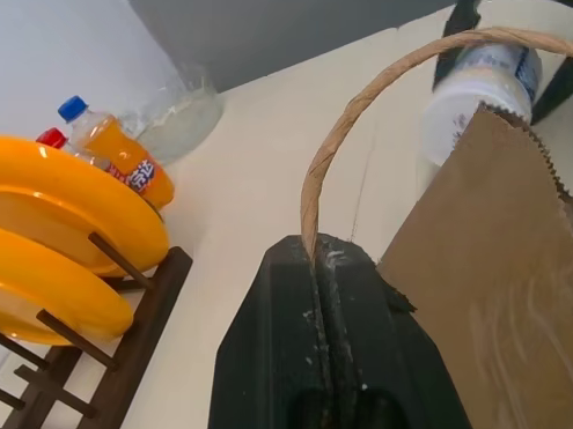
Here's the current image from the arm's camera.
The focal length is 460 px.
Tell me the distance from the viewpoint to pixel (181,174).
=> Looks like 59.8cm.
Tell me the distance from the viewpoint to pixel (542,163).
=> Looks like 9.3cm.
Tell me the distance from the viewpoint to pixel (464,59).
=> Looks like 25.7cm.
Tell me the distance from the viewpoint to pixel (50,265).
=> Looks like 29.9cm.
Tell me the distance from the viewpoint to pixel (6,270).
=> Looks like 28.9cm.
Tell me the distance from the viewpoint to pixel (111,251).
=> Looks like 39.4cm.
